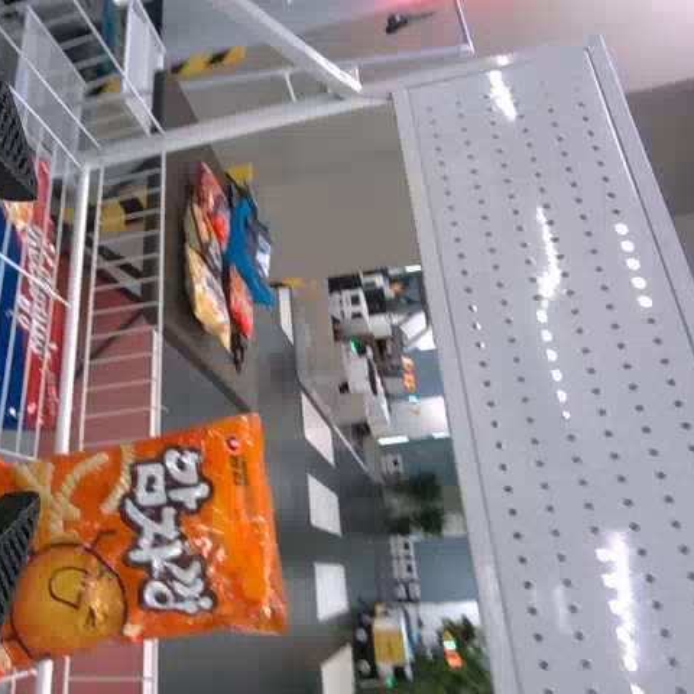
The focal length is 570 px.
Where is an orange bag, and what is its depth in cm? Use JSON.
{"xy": [158, 545], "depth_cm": 40.4}
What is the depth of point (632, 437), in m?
0.398
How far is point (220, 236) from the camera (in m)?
1.526
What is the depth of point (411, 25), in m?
1.991
